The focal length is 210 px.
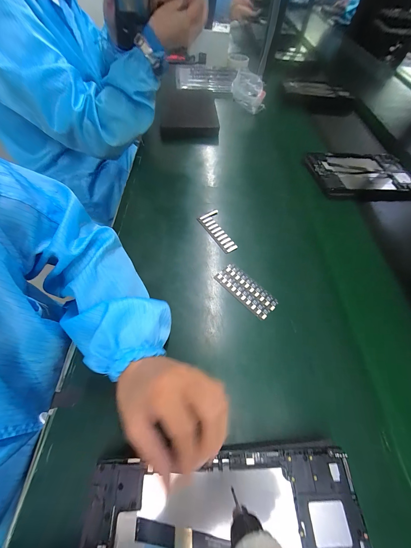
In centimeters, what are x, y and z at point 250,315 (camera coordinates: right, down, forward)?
(6.6, 5.9, 31.1)

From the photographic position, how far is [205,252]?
0.365m

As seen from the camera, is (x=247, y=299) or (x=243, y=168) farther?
(x=243, y=168)

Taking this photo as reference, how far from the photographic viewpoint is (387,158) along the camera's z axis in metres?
0.535

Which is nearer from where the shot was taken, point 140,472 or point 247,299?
point 140,472

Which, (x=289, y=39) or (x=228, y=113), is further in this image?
(x=289, y=39)

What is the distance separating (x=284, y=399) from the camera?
25.0 cm

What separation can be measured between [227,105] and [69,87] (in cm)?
49.1

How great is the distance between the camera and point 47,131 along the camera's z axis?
1.591 feet

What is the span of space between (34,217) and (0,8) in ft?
1.325

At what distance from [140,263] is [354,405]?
0.348 metres

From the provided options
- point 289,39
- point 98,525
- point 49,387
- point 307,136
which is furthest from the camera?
point 289,39

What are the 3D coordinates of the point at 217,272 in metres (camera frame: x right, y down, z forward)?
(0.019, -0.002, 0.346)

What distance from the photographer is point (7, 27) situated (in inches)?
13.87

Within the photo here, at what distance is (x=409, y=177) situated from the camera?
0.506 m

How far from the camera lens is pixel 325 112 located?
69.4 centimetres

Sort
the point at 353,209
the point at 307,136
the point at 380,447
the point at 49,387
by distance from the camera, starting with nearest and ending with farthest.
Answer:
the point at 380,447, the point at 49,387, the point at 353,209, the point at 307,136

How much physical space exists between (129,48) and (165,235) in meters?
0.378

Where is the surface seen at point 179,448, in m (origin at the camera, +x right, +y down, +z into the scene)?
(-0.020, 0.137, 0.168)

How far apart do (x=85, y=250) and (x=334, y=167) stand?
554 millimetres

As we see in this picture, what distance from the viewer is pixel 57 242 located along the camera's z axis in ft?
0.802

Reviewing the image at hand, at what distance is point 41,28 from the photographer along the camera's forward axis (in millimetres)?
385

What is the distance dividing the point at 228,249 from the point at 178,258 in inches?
3.40
